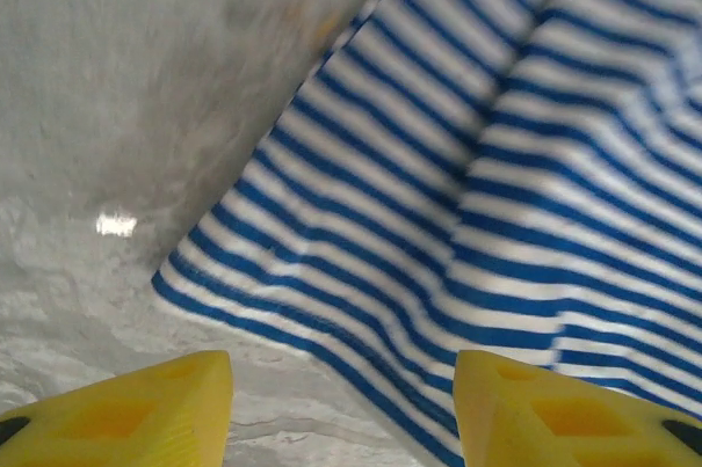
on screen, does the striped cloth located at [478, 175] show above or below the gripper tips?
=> The striped cloth located at [478, 175] appears above the gripper tips in the shot.
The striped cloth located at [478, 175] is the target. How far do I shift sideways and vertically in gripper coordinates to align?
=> Go 0.040 m to the right and 0.021 m up.
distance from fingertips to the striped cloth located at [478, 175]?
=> Around 0.073 m, I'd say.
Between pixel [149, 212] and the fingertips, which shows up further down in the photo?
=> In the photo, the fingertips appear further down.
